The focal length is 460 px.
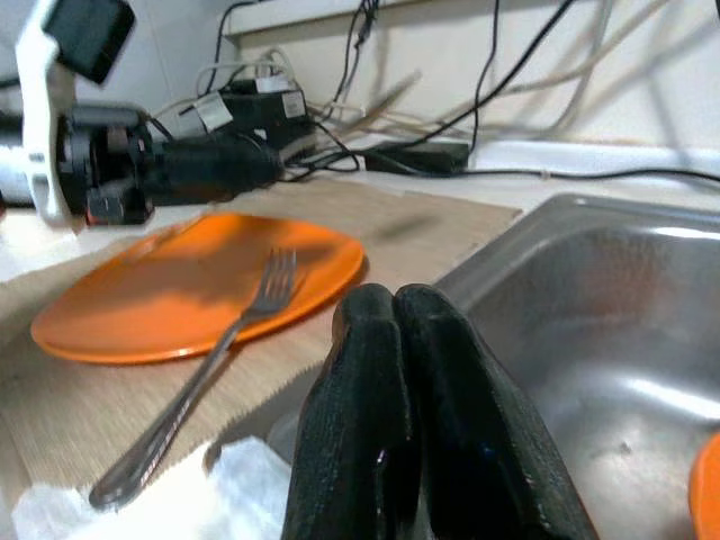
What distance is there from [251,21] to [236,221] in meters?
0.509

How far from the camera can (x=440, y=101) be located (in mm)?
597

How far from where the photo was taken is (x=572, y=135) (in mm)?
511

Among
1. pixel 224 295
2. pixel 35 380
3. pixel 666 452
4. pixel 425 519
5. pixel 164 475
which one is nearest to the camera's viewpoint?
pixel 425 519

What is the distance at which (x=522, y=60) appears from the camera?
438mm

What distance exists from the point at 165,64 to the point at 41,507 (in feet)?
2.579

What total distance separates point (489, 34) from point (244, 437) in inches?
19.96

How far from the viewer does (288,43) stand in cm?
76.4

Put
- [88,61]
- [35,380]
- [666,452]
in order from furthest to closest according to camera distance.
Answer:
[666,452] → [35,380] → [88,61]

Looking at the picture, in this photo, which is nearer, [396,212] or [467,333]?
[467,333]

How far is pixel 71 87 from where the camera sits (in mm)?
228

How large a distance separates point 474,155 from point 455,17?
0.541 ft

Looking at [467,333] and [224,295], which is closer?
[467,333]

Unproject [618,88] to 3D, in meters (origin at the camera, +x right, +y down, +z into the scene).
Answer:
(0.268, -0.181, 0.460)

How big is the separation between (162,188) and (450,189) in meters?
0.365

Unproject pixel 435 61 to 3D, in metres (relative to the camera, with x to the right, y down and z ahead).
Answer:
(0.100, -0.261, 0.577)

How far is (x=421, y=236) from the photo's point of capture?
412 millimetres

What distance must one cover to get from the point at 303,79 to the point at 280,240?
464 mm

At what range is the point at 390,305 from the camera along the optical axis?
90 mm

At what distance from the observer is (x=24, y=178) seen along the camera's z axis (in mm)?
220

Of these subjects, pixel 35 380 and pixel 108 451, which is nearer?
pixel 108 451

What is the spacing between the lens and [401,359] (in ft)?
0.229

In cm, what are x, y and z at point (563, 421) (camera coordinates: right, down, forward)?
(18.9, 14.6, 41.3)
